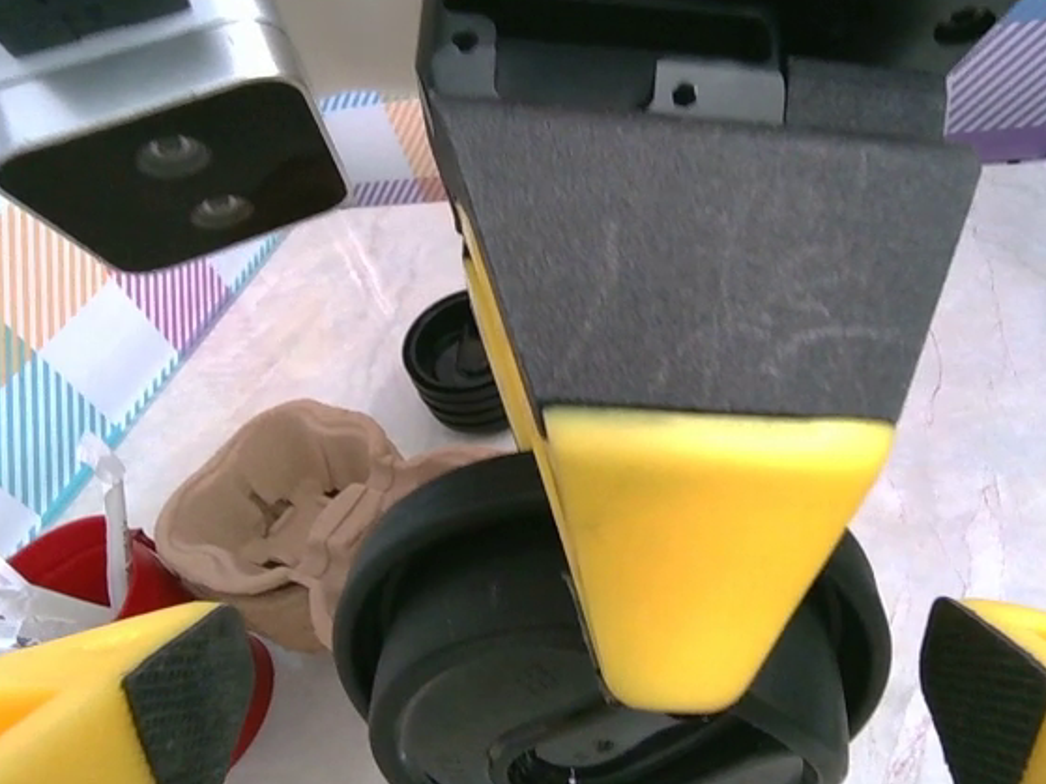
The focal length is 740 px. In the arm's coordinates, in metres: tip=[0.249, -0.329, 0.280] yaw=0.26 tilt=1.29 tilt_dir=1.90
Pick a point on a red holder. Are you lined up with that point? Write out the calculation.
Red holder: at (62, 562)
Spot straight below the gripper: (585, 641)
Error right in the image ≈ -0.299 m
Error up in the image ≈ 0.154 m
Image right, in the arm's axes = (cos(yaw), sin(yaw)) = (cos(0.26), sin(0.26)) = (0.966, 0.257)
Image up, in the arm's axes = (-sin(yaw), cos(yaw)) = (-0.257, 0.966)
Move = error right × image right + error up × image up = -0.299 × (0.966, 0.257) + 0.154 × (-0.257, 0.966) = (-0.328, 0.072) m
New position = tip + move = (0.249, -0.329) + (-0.328, 0.072) = (-0.079, -0.257) m
Distance to move = √((-0.328)² + 0.072²) = 0.336 m
Lined up (within 0.02 m)? 0.336 ≥ 0.02, so no
